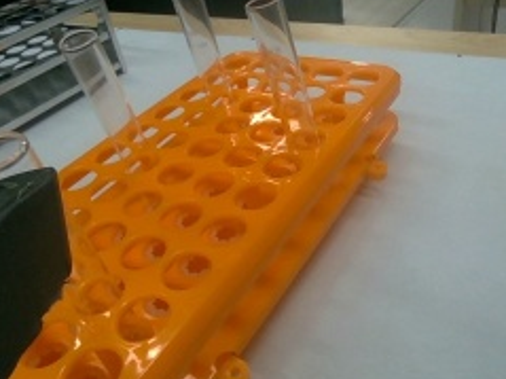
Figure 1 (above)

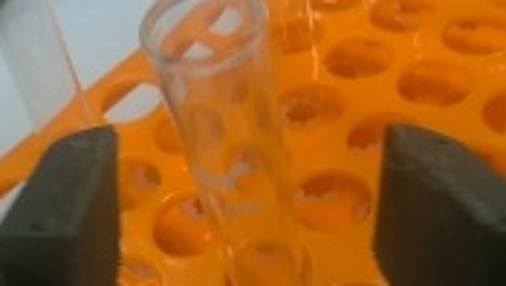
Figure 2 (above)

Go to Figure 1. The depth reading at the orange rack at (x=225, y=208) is 0.19 metres.
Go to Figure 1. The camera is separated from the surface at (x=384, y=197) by 0.25 metres.
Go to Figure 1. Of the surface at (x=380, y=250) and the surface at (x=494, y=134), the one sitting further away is the surface at (x=494, y=134).
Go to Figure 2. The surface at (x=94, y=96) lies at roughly 0.18 metres from the camera.
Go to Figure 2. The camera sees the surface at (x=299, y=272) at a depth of 0.13 metres.
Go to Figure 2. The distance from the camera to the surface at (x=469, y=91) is 0.16 metres.
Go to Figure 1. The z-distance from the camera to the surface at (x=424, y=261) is 0.21 metres.
